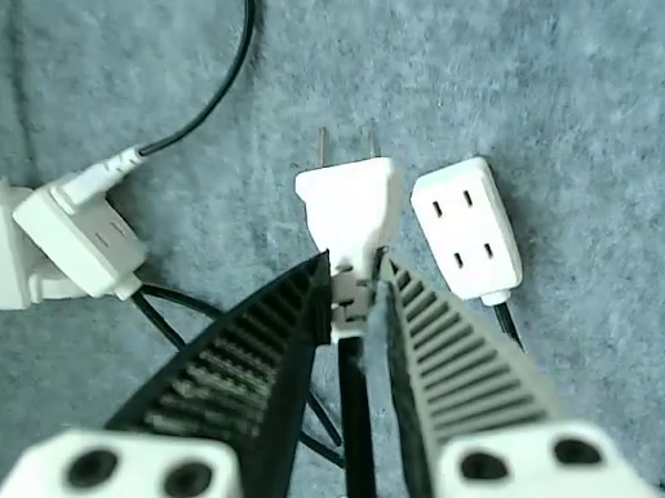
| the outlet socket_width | 3.1 centimeters |
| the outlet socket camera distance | 21.4 centimeters |
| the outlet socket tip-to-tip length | 5.8 centimeters |
